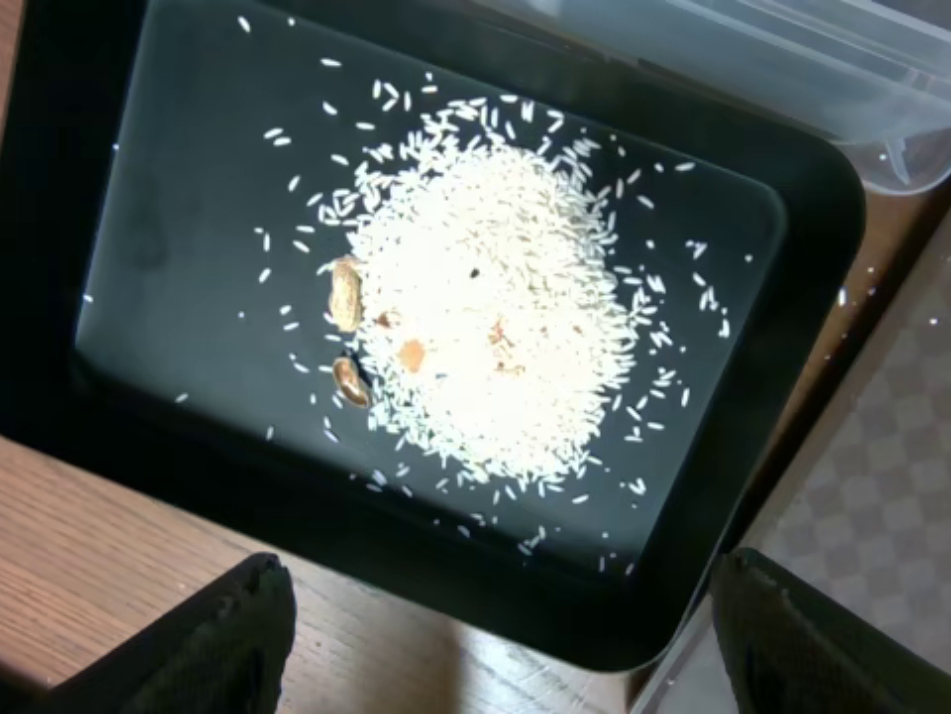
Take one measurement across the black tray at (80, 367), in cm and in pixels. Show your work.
True size: about 27.7 cm
Edge pixels: (5, 131), (769, 430)
Size in pixels = sqrt((769 - 5)^2 + (430 - 131)^2) = 820 px
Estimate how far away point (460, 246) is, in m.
0.239
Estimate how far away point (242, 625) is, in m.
0.080
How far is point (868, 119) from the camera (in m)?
0.186
